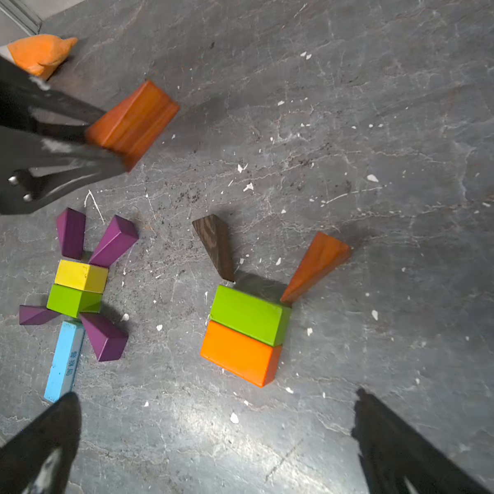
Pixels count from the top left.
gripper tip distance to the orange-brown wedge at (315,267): 14 centimeters
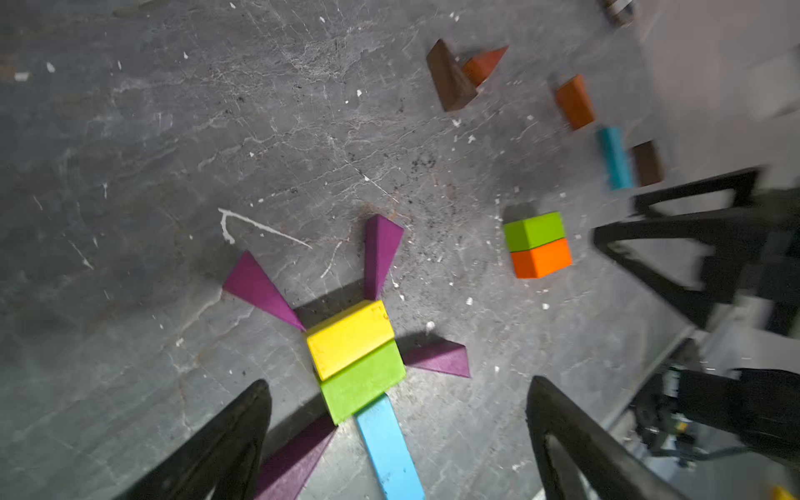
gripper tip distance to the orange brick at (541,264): 25 centimeters
